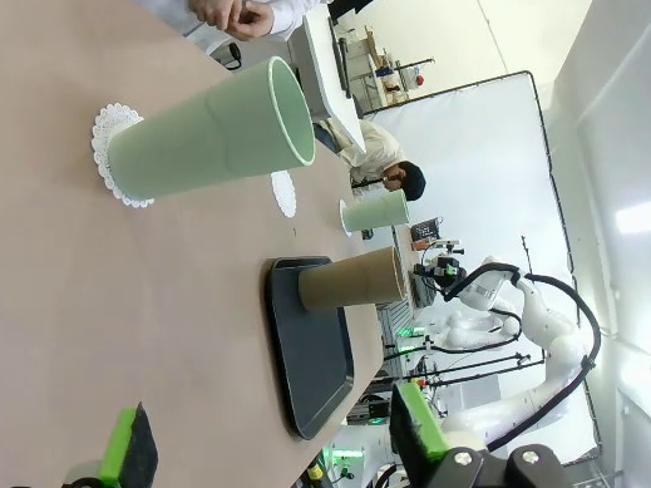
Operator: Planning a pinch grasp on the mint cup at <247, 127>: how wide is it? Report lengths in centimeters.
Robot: 7.0
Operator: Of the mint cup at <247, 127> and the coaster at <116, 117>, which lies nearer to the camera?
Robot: mint cup
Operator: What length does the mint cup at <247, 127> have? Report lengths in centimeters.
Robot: 17.1
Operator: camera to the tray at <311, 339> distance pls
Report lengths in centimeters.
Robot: 71.1
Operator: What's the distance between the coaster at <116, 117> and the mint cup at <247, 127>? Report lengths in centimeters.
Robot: 14.9
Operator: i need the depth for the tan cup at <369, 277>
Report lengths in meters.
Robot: 0.658
